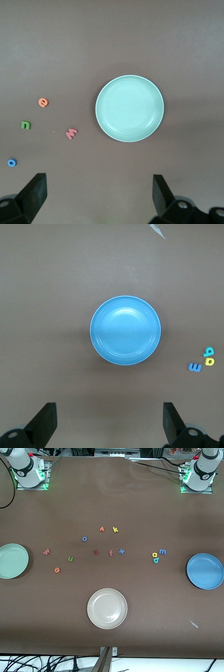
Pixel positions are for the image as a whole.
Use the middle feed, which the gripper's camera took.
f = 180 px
> Fingertips: closer than 19 centimetres to the blue plate seen at (125,330)? (yes/no)
no
